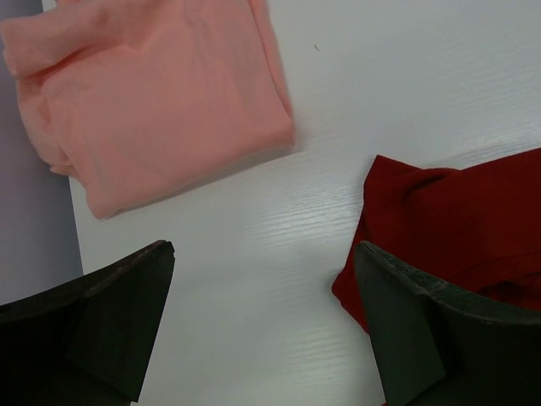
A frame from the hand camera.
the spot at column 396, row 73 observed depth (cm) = 27.0
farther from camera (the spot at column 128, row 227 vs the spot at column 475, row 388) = spot at column 128, row 227
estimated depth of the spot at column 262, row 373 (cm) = 28.3
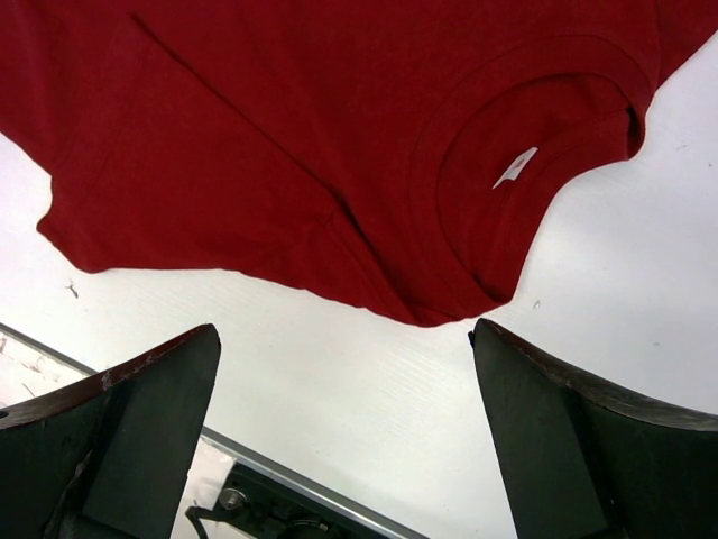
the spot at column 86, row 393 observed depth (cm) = 8.7
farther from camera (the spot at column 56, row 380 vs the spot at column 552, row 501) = spot at column 56, row 380
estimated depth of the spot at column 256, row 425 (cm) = 39.0
